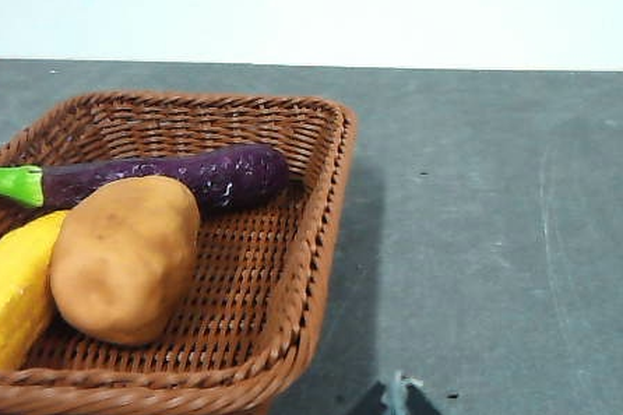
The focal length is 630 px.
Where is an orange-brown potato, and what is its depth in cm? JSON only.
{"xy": [125, 255], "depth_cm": 26.8}
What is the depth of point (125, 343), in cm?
28.1
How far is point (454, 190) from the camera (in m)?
0.471
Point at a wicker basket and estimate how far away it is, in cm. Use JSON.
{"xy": [183, 397], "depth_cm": 20.5}
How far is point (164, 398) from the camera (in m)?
0.205
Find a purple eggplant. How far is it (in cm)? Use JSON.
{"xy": [236, 176], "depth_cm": 37.4}
